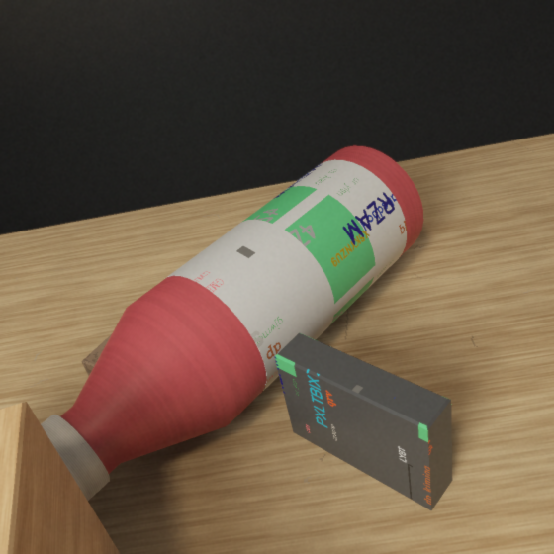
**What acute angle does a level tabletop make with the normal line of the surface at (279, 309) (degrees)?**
~28°

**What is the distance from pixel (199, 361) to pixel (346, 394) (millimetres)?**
~51 mm

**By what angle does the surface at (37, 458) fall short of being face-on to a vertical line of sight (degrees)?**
~90°

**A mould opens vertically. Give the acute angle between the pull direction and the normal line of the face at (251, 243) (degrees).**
~9°

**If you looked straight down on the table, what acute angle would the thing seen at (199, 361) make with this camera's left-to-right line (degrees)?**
~49°

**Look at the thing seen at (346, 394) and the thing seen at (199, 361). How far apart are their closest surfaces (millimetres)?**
~10 mm

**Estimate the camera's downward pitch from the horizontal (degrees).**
~36°

